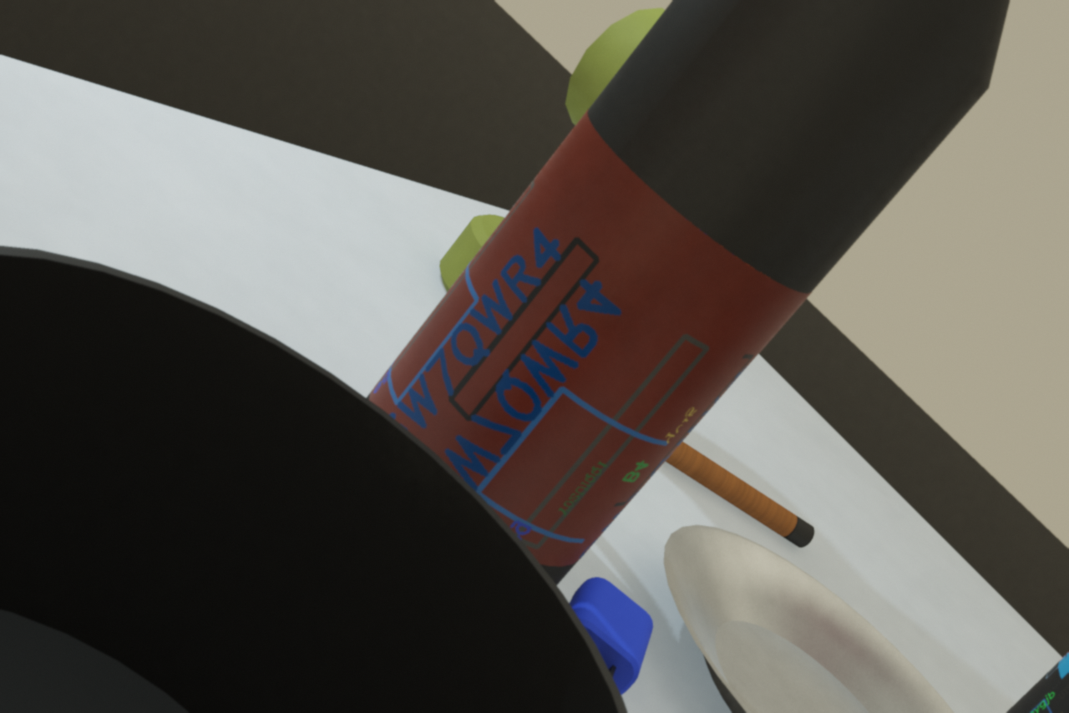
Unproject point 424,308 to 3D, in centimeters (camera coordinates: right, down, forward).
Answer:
(-5.2, -2.3, 70.6)

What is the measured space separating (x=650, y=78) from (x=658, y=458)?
117mm

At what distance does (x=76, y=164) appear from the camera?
584 mm

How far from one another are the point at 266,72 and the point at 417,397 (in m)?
2.880

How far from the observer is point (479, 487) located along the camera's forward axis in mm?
449

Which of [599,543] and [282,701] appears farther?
[599,543]

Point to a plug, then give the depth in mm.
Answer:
(614, 628), 517 mm

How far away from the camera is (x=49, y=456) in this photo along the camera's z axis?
0.331 meters

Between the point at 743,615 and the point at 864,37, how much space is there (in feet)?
1.025

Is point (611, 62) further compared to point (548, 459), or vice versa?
point (611, 62)

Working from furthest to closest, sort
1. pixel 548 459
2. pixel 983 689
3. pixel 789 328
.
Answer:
pixel 789 328 → pixel 983 689 → pixel 548 459

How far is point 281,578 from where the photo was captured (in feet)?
1.154

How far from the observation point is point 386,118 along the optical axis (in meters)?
3.547

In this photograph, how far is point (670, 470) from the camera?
0.748 metres

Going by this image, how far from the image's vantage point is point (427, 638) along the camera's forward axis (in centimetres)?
34.0

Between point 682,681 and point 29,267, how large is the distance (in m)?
0.341

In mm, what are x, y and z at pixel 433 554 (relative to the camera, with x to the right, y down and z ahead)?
(-23, 45, 340)

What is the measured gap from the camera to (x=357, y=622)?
0.348m
